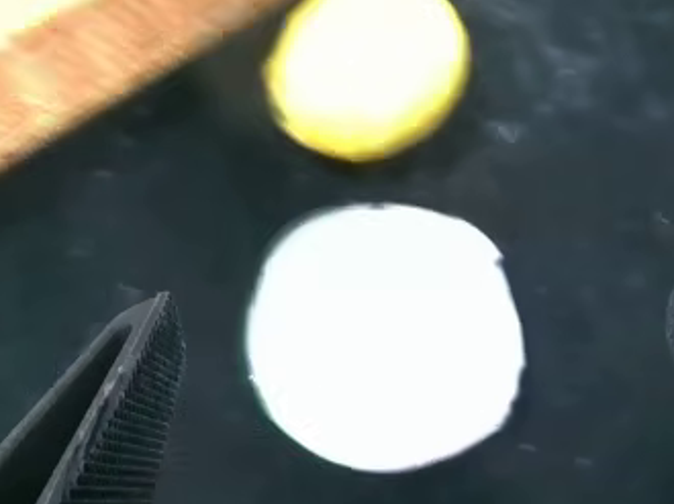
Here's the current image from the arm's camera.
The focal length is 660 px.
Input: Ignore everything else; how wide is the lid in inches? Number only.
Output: 4.4
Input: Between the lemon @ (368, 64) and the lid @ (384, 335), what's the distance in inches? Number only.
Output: 4.0
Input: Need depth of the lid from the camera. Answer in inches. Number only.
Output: 10.1
